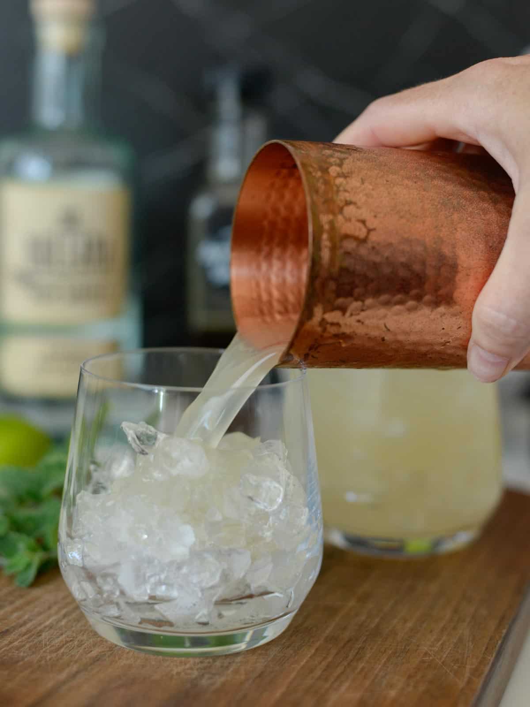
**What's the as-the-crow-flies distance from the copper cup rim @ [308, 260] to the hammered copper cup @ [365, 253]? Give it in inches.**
1 in

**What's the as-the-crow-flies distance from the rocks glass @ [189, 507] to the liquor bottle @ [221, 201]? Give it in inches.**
18 in

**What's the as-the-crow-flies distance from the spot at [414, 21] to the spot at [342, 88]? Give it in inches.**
3 in

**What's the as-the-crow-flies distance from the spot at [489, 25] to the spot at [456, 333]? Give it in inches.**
21 in

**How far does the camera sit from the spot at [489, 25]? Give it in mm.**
952 mm

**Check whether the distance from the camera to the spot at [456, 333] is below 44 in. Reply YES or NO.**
YES

